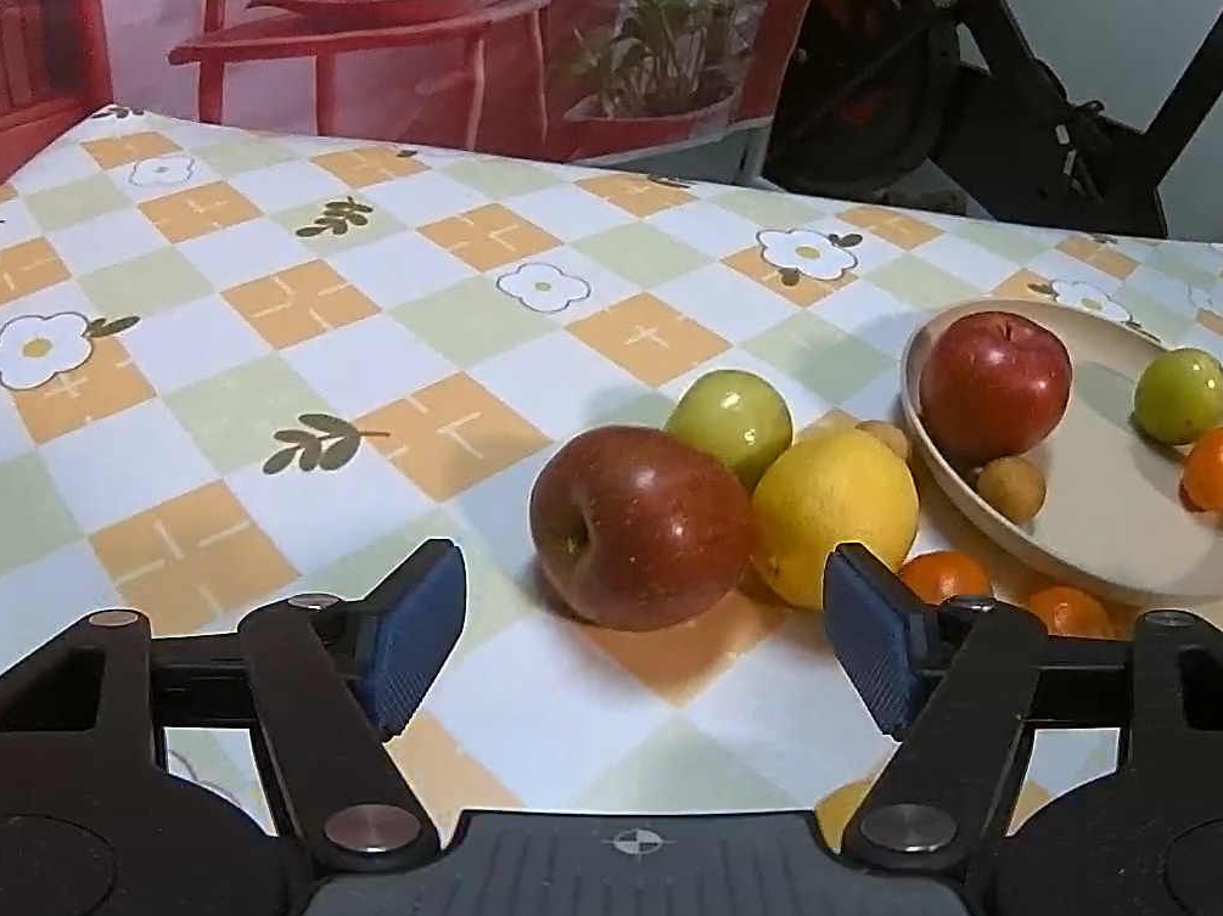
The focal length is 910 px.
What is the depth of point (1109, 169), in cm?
118.7
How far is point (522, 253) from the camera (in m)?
0.456
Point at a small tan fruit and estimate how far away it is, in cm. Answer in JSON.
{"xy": [1013, 481], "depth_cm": 32.1}
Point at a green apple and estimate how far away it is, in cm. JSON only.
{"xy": [729, 415], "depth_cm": 30.9}
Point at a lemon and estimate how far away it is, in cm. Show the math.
Location: (837, 487)
Edge pixels: (756, 550), (910, 472)
Size in pixels = √((910 - 756)² + (550 - 472)²) = 173 px
Real size ≈ 5.6 cm
Depth = focal length · real size / size in pixels = 910 · 5.6 / 173 = 29.5 cm
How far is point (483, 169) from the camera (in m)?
0.529
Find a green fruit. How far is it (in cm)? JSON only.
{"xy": [1182, 398], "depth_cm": 37.0}
